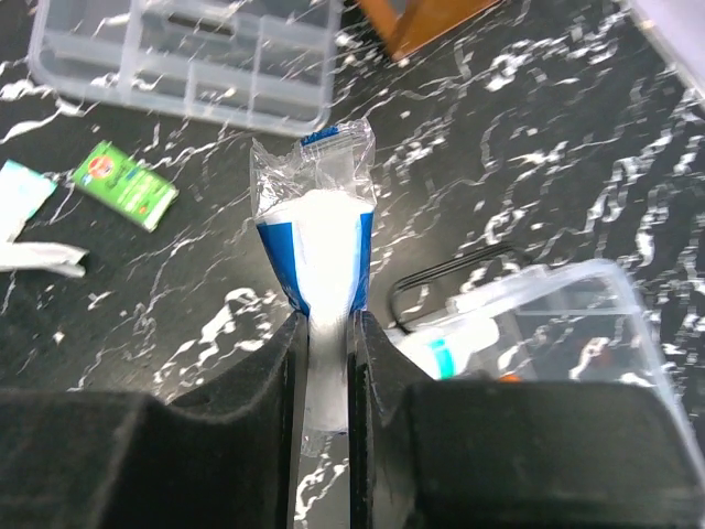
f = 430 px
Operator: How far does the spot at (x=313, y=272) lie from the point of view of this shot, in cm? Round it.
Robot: approx. 13 centimeters
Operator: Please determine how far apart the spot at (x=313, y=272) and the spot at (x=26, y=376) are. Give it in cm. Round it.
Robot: approx. 26 centimeters
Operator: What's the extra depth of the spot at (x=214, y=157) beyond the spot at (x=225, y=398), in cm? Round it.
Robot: approx. 26 centimeters
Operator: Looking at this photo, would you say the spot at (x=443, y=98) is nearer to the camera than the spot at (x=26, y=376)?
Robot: no
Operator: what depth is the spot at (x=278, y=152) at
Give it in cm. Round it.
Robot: approx. 34 centimeters
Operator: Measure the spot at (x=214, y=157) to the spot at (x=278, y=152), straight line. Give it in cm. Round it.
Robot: approx. 5 centimeters
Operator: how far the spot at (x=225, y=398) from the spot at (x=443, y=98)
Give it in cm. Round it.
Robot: approx. 37 centimeters
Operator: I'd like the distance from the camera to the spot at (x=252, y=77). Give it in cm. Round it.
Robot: approx. 35 centimeters
